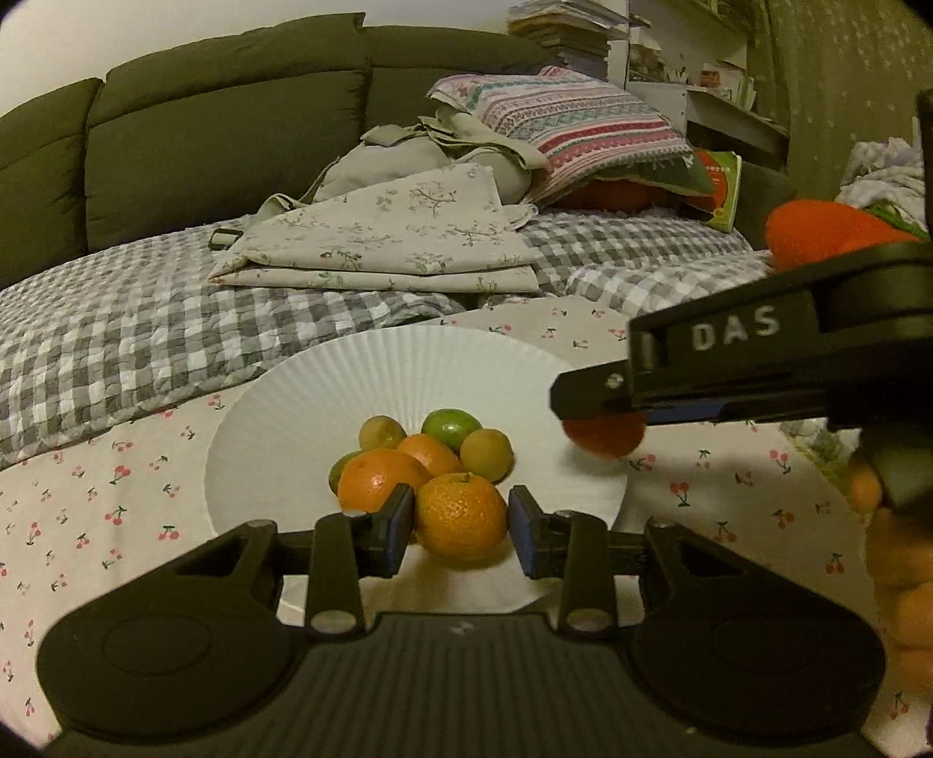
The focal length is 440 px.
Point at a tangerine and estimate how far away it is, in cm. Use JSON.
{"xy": [461, 516], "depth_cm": 14.1}
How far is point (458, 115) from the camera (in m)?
0.59
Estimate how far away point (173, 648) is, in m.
0.05
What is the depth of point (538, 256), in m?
0.43
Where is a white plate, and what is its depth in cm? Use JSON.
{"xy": [409, 374], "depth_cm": 28.0}
